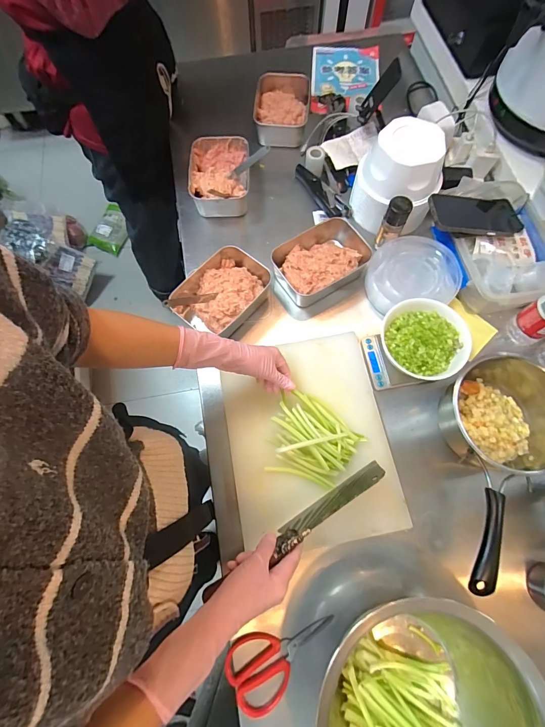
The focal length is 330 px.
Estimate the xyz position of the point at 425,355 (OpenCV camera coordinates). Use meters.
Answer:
(0.250, -0.013, 0.548)

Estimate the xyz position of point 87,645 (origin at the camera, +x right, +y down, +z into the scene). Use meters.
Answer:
(-0.123, 0.187, 0.222)

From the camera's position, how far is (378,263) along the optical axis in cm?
68.3

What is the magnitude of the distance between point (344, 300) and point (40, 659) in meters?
0.674

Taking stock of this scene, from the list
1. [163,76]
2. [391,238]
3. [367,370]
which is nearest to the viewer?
[367,370]

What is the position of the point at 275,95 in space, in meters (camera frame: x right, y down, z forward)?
(0.007, -0.680, 0.849)

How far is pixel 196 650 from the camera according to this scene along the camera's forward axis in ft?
1.113

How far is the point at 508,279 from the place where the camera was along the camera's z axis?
0.618m

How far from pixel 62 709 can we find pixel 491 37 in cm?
127.3

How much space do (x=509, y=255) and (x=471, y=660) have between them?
2.267 feet

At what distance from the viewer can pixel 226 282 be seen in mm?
640

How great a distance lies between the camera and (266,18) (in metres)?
1.787

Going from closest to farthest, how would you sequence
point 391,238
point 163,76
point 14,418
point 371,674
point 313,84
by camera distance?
point 14,418, point 371,674, point 391,238, point 163,76, point 313,84

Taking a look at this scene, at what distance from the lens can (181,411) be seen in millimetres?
1443

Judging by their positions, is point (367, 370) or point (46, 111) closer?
point (367, 370)

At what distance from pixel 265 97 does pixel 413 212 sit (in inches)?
20.29

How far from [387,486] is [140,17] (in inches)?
43.36

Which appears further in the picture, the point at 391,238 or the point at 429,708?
the point at 391,238

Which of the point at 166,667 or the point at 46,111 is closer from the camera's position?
the point at 166,667

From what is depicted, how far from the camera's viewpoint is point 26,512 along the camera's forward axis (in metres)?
0.196

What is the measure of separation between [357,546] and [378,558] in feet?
0.139

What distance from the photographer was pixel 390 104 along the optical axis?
94.1cm

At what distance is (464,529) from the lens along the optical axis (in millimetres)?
563
